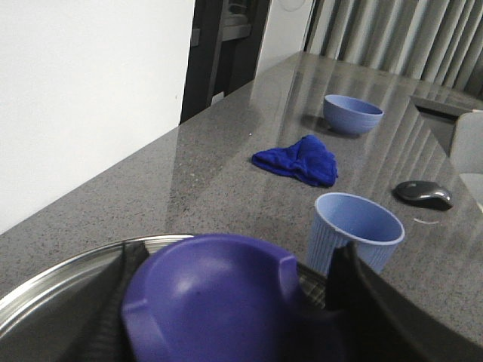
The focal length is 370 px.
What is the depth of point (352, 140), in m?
0.874
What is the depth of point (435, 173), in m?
0.785
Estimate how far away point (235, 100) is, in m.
0.975
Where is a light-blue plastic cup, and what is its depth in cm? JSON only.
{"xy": [346, 218], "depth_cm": 39.1}
